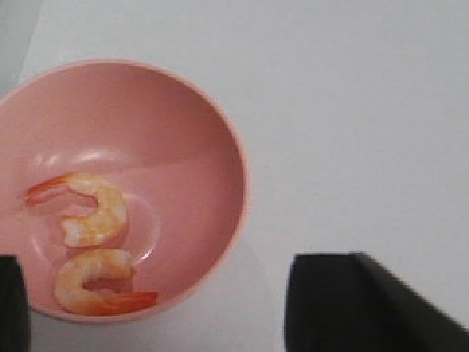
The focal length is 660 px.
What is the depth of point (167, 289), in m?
0.307
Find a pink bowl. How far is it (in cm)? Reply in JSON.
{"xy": [125, 121], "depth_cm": 35.4}
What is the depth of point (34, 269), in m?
0.325
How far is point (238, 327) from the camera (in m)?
0.328
